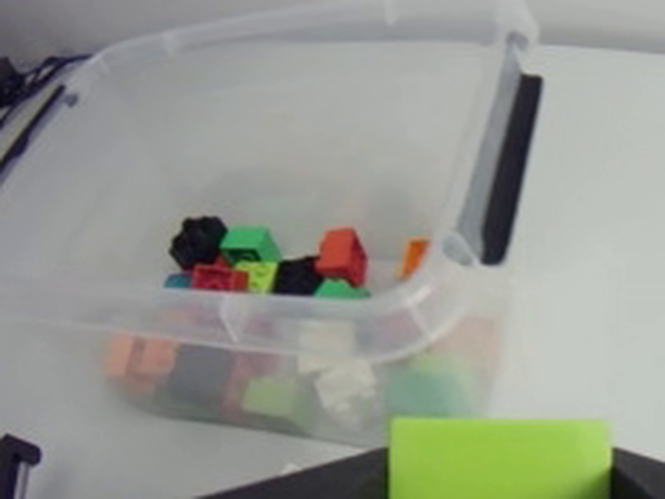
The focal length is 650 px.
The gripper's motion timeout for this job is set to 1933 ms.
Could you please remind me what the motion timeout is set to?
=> 1933 ms
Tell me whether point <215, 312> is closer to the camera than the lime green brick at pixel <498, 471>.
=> no
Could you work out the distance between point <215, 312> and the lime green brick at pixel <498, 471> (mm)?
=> I get 135 mm.
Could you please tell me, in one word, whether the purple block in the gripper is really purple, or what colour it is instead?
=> Green
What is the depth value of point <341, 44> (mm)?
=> 325 mm from the camera.
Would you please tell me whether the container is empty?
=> No, it isn't.
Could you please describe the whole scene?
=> A clear plastic container with dark handles sits on a pale surface, holding a jumble of colourful toy bricks. In the foreground, a bright block is held between the dark fingers of a gripper. Some dark cables or similar objects are visible at the left edge.
